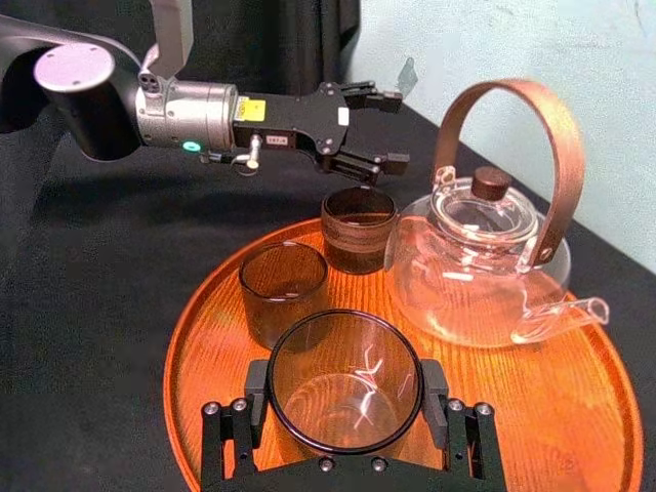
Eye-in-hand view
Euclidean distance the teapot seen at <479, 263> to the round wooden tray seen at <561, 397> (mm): 110
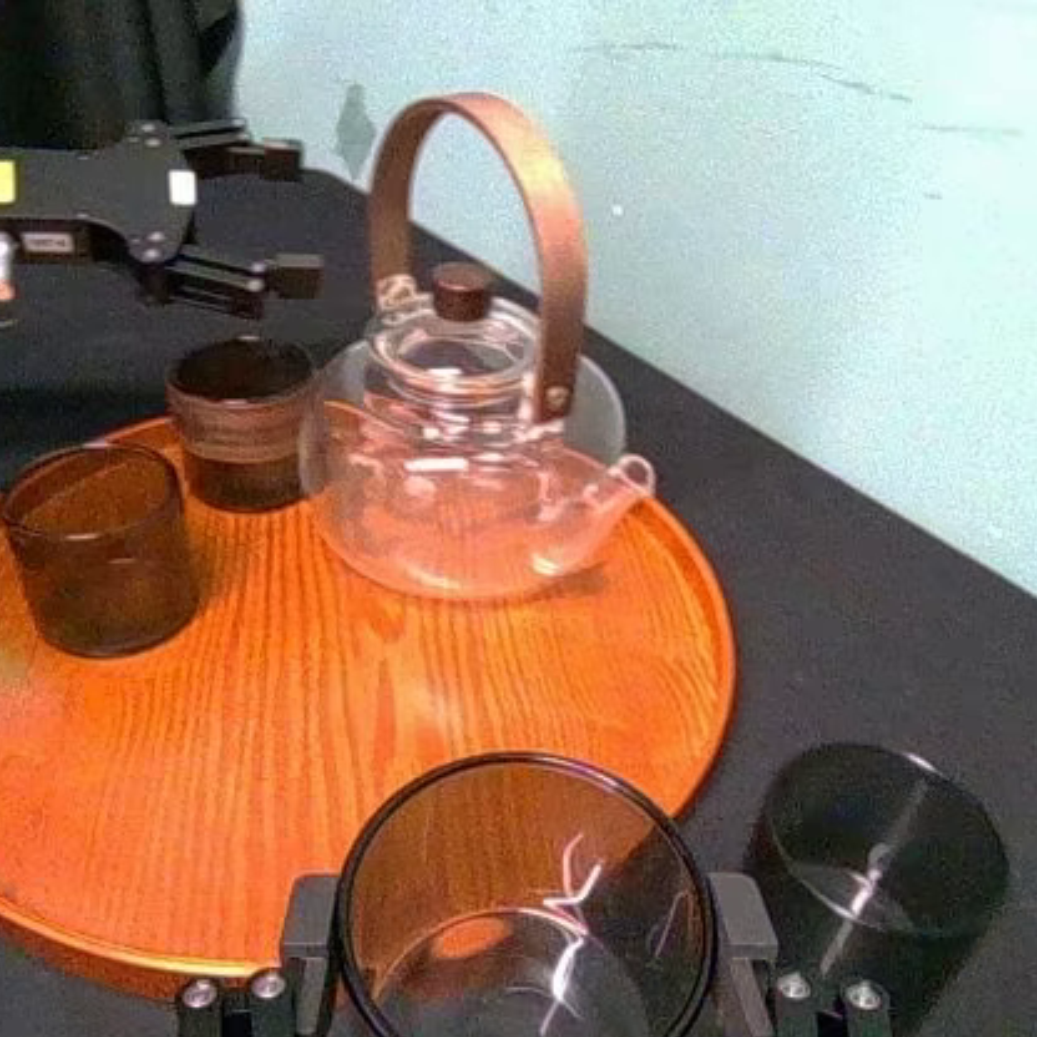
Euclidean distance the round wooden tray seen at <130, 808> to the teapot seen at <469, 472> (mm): 172
